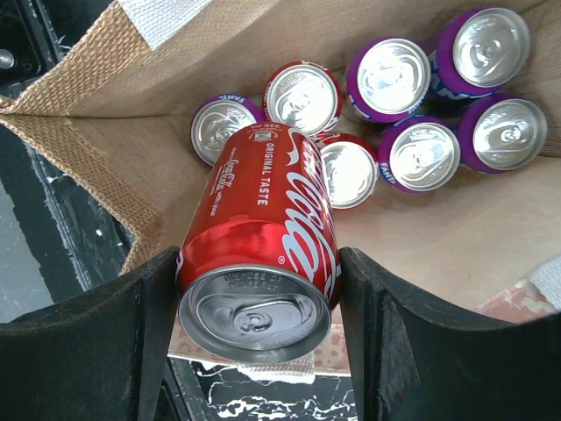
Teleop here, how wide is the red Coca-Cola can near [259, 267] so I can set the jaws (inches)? 2.2 inches
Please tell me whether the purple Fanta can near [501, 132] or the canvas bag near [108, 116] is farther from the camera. the purple Fanta can
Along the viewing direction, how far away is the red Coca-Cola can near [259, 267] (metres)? 0.106 metres
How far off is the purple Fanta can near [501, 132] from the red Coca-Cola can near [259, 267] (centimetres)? 25.2 centimetres
